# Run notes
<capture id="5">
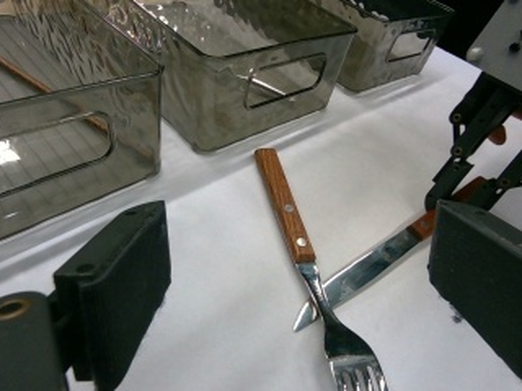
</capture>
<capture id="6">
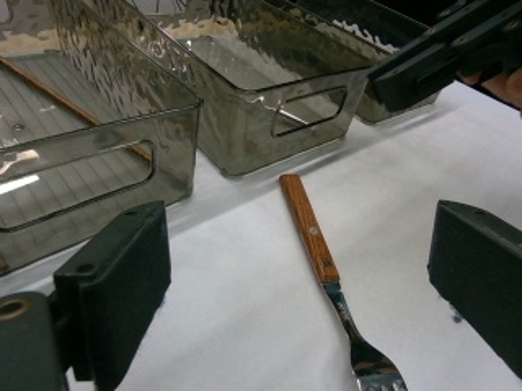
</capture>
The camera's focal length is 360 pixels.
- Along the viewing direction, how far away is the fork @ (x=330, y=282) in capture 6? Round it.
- 9 inches
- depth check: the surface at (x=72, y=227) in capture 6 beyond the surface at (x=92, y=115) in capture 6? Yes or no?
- No
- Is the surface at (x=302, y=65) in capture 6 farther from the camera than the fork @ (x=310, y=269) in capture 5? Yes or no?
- Yes
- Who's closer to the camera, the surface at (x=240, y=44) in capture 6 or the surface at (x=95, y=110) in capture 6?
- The surface at (x=95, y=110) in capture 6
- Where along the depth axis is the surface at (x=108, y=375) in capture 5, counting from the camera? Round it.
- 3 inches
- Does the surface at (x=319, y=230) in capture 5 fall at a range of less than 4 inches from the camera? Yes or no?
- No
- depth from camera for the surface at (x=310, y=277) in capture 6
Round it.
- 9 inches
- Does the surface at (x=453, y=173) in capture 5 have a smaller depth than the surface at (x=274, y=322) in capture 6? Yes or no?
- No
